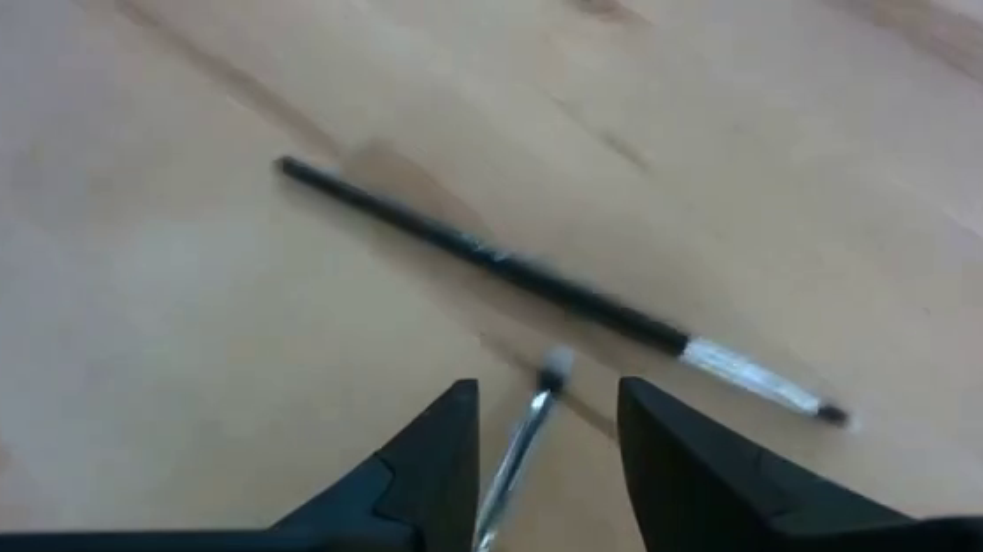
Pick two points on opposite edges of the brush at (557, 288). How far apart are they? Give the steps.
Real size ≈ 15.0 cm
Edge pixels: (276, 162), (849, 420)
Size in the image = √((849 - 276)² + (420 - 162)²) = 628 px
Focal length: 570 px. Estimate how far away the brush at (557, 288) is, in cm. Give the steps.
Distance from the camera = focal length × real size / size in the image = 570 × 15.0 / 628 = 13.6 cm
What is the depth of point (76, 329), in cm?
14.0
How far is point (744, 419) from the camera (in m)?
0.130
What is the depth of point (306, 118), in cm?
14.6
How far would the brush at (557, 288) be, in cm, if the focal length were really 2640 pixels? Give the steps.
Distance from the camera = focal length × real size / size in the image = 2640 × 15.0 / 628 = 63.1 cm
